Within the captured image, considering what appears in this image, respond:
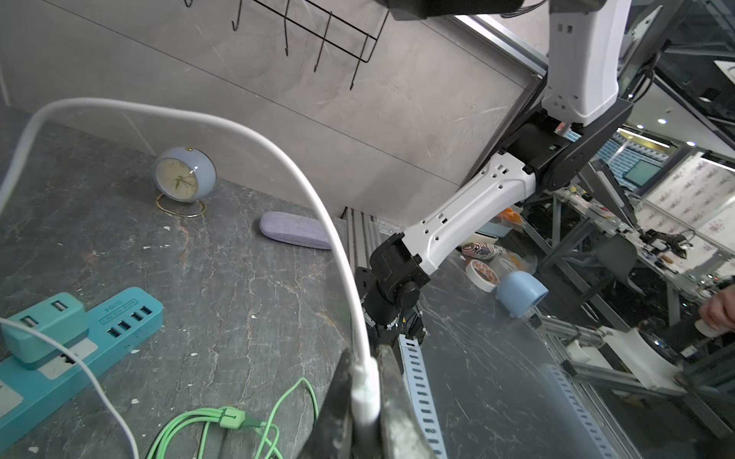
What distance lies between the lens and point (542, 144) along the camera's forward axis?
327 mm

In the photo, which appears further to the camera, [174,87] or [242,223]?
[174,87]

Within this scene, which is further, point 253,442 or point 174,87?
point 174,87

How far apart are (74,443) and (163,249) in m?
0.225

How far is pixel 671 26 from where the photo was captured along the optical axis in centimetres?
40.8

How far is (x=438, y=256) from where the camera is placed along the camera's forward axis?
1.187 ft

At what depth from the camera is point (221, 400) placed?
0.930 ft

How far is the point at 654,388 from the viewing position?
0.613 metres

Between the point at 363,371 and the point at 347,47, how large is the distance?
1.931 ft

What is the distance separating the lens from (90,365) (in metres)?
0.243

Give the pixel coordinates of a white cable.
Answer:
[119,104]

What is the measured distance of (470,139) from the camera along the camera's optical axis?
651mm

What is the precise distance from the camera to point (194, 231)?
17.21 inches

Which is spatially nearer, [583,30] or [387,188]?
[583,30]

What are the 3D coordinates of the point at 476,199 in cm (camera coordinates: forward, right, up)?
(34.9, 14.9, 2.5)

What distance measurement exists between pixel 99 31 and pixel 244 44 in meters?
0.264

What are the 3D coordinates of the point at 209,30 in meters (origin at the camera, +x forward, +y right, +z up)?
(0.498, -0.305, 0.343)

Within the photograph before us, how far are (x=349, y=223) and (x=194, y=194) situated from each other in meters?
0.342
